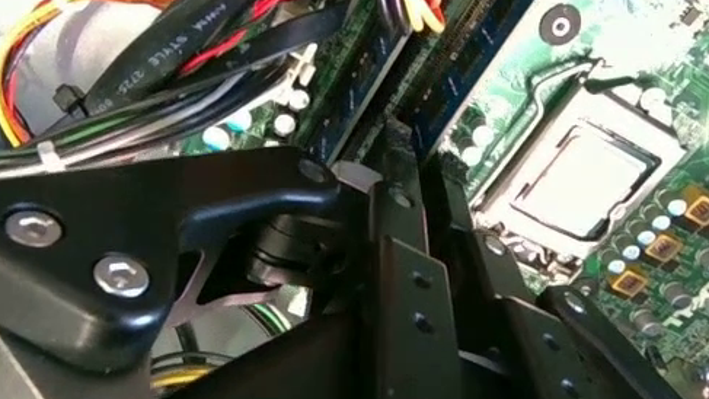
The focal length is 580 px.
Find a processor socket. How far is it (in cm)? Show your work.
Location: (596, 159)
Edges: (523, 238), (638, 111)
Size in pixels = √((638 − 523)² + (238 − 111)²) = 171 px
Real size ≈ 5.5 cm
Distance = focal length × real size / size in pixels = 580 × 5.5 / 171 = 18.7 cm
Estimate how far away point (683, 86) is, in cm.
17.4
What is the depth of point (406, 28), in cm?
9.9
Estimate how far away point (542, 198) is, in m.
0.190
